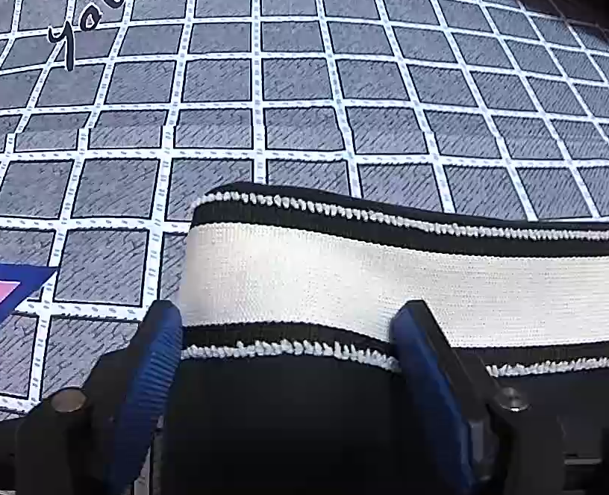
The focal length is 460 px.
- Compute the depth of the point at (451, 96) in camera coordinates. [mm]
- 241 millimetres.
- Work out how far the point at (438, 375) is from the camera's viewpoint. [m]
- 0.09 metres.
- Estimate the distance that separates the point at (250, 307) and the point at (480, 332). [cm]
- 6 centimetres.
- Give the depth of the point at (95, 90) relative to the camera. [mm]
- 222 millimetres.
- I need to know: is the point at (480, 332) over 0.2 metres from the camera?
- No.
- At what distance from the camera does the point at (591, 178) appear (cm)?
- 22 centimetres.
